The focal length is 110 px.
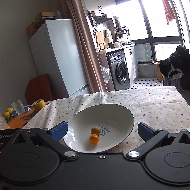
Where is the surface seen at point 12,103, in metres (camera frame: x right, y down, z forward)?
(-0.607, 0.059, 0.630)

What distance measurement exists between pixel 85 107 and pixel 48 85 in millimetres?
824

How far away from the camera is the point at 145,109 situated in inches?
13.80

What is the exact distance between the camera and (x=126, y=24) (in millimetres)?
2396

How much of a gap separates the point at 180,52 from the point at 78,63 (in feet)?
3.81

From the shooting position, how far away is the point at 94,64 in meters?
1.35

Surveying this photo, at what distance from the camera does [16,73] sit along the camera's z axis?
1121mm

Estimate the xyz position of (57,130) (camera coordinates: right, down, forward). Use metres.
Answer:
(-0.041, 0.038, 0.109)

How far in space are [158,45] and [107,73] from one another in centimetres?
176.4

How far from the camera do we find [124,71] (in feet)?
6.71

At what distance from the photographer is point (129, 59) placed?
7.289 feet

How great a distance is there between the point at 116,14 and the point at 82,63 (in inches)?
74.62

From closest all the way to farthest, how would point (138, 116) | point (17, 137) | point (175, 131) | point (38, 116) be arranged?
point (17, 137)
point (175, 131)
point (138, 116)
point (38, 116)

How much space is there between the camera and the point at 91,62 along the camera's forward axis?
1316 millimetres

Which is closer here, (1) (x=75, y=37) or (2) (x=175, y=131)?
(2) (x=175, y=131)

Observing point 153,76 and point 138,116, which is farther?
point 153,76

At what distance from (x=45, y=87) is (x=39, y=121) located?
2.486ft

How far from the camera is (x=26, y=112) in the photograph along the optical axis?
655mm

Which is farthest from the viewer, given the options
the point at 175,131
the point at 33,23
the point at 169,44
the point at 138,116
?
the point at 169,44

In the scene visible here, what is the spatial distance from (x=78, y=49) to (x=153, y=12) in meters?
2.18

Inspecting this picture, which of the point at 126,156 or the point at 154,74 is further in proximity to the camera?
the point at 154,74

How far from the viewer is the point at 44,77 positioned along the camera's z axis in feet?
3.87

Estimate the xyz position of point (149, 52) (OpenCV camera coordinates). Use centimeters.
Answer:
(138.7, -111.3, 242.4)
